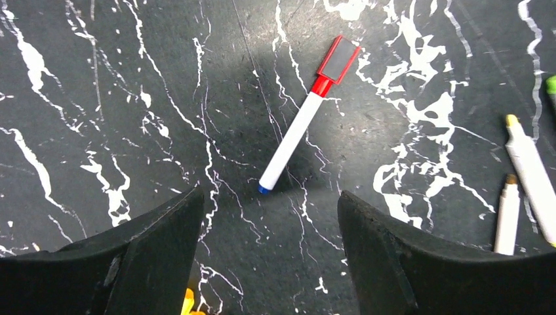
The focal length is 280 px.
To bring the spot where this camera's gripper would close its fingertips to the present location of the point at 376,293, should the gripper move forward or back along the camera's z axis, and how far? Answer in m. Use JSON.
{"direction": "back", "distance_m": 0.055}

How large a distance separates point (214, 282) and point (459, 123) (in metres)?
0.206

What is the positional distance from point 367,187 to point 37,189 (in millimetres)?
228

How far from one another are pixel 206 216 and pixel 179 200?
3.13 inches

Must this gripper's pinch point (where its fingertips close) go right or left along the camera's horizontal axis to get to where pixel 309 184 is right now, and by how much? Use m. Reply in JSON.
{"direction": "right", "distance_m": 0.026}

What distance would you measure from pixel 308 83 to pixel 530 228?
0.193 meters

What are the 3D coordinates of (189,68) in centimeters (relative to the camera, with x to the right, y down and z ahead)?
(-5.0, -5.5, 16.9)

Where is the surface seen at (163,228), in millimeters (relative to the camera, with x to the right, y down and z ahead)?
(-38, 24, 99)

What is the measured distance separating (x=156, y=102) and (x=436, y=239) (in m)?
0.163

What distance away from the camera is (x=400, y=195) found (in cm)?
19.4

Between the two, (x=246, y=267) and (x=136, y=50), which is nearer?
(x=136, y=50)

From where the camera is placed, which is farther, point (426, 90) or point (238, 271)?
point (238, 271)

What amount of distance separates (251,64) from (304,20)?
0.039 meters

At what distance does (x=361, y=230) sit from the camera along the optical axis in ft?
0.361

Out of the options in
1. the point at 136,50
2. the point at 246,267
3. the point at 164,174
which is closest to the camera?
the point at 136,50

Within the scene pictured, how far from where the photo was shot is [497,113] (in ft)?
0.576

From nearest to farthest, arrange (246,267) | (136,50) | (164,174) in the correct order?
(136,50), (164,174), (246,267)

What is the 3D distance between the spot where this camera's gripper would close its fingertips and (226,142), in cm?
5.3

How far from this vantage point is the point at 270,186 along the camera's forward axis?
184 mm

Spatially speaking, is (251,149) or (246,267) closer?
(251,149)

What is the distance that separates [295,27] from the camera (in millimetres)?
161

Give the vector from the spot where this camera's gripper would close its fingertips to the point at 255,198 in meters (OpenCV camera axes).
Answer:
(-0.010, 0.008, 0.047)

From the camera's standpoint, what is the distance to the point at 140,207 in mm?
199

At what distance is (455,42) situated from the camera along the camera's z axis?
0.163m

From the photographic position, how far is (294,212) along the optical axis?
0.199 metres

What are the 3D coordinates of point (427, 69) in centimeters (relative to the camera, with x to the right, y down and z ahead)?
(9.2, -5.4, 16.8)

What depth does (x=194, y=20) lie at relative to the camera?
160 mm
